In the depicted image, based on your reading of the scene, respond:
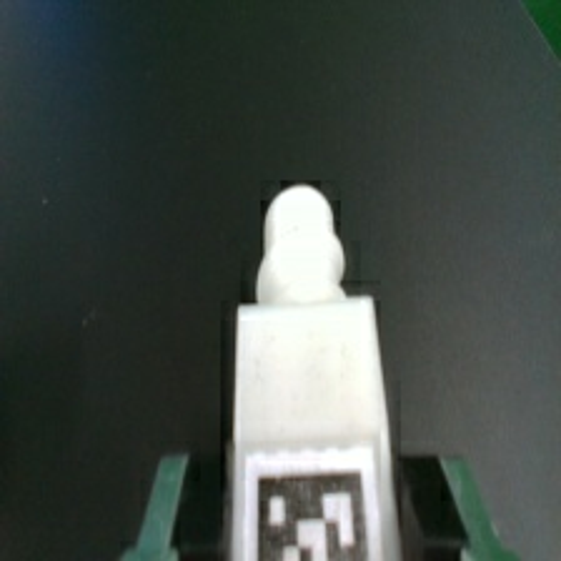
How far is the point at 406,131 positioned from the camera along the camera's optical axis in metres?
0.152

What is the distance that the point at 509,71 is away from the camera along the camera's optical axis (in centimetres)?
16.3

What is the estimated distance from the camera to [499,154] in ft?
0.481

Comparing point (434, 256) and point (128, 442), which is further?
point (434, 256)

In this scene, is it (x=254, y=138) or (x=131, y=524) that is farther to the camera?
(x=254, y=138)

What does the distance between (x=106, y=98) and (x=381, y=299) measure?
0.387 ft

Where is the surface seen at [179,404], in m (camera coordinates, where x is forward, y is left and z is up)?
(0.113, 0.030, -0.021)

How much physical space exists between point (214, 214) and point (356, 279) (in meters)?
0.051

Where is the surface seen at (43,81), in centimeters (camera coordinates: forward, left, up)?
(16.6, 10.1, 4.6)

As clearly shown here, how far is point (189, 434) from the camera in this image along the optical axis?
110 mm

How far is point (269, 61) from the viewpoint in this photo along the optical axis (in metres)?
0.168

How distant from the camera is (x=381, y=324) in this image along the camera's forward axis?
122mm

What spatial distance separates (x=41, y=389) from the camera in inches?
4.57

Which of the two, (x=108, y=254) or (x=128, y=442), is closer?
(x=128, y=442)

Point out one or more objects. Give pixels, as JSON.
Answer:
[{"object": "leg", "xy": [311, 351]}]

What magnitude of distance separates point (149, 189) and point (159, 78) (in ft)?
0.118

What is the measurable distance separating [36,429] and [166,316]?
39mm

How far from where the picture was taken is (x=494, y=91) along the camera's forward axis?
15.9cm
